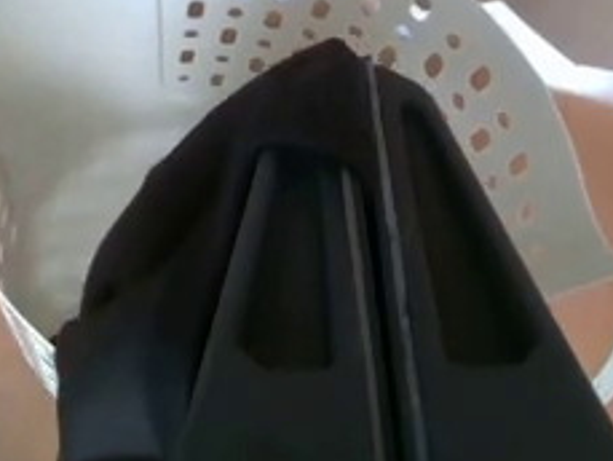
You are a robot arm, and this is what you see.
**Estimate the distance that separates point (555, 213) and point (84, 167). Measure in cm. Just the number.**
42.5

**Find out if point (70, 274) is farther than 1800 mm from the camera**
no

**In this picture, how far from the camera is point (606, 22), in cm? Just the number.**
89.3

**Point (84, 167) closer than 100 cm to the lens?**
yes

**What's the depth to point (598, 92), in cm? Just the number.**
99.0

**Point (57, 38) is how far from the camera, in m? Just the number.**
0.636

